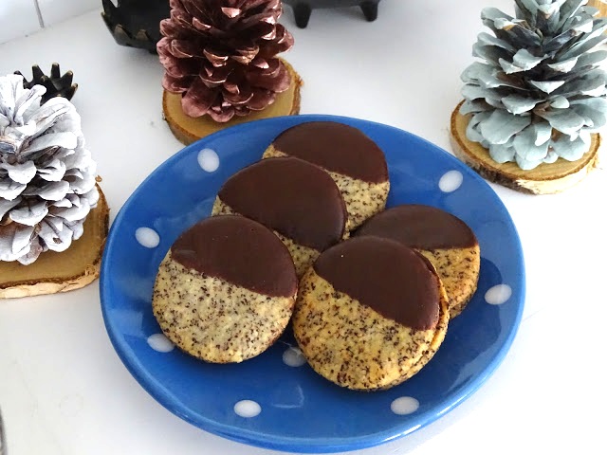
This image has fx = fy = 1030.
The round cookie seen at (x=370, y=314) and the blue plate seen at (x=279, y=374): distance?
(1) 16 mm
(2) 49 mm
(3) 28 mm
-> (2) 49 mm
The spot at (x=541, y=305) is how far from the spot at (x=442, y=238)?
(1) 64 mm
(2) 19 mm
(3) 35 mm
(4) 10 mm
-> (1) 64 mm
How far is it from the spot at (x=117, y=12) over to the spot at (x=124, y=315)?
(1) 422 mm
(2) 860 mm
(3) 207 mm
-> (3) 207 mm
What depth does the camera see the blue plate at?
(1) 441 mm
(2) 841 mm
-> (1) 441 mm
Nearer to camera: the spot at (x=541, y=305), or the spot at (x=117, y=12)?
(1) the spot at (x=117, y=12)
(2) the spot at (x=541, y=305)
-> (2) the spot at (x=541, y=305)
